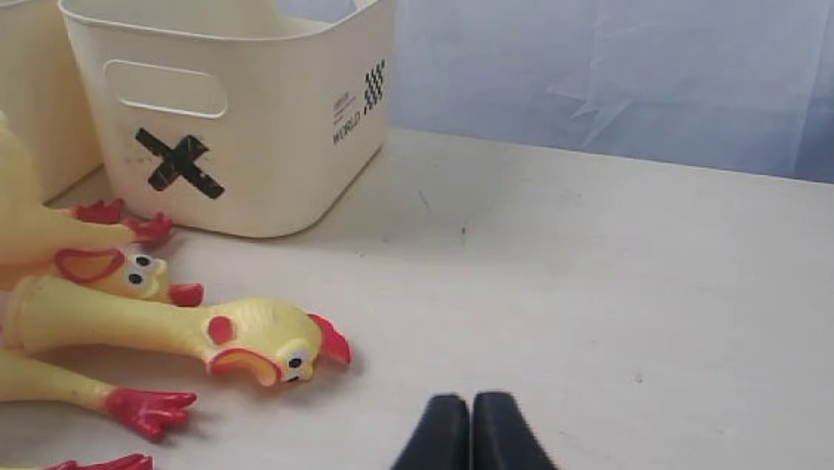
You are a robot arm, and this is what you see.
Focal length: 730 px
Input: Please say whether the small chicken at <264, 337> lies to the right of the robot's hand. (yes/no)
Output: No
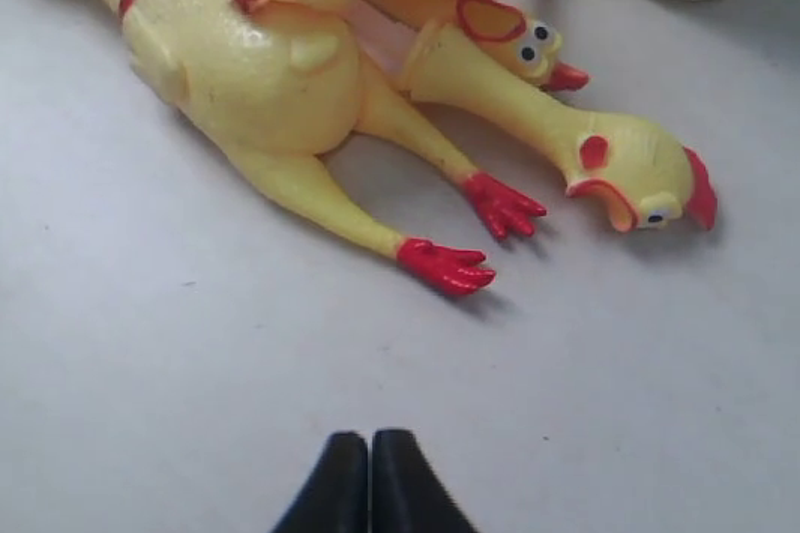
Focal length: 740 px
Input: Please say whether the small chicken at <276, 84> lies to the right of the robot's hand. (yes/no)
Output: No
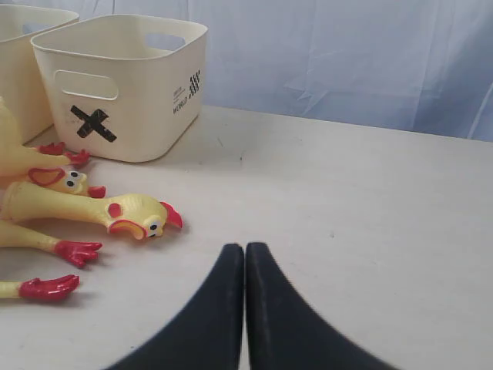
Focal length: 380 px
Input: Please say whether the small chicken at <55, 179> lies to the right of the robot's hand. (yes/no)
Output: No
